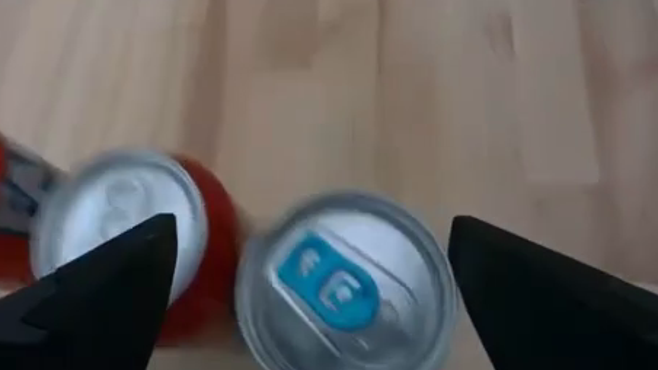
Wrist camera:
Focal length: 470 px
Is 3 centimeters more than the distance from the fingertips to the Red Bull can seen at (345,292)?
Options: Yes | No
Yes
